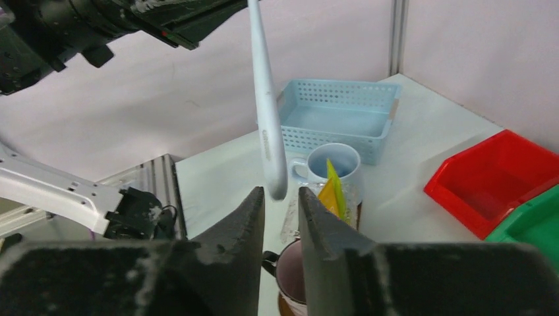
How far in front of the end effector tip, along its axis, is the pink mug? 1.7 in
How far does the arm still need to advance before the fingertips are even with the white toothbrush? 1.6 in
Follow the gripper's pointing line: does it get within 0.5 in of the white toothbrush? Return a boolean. false
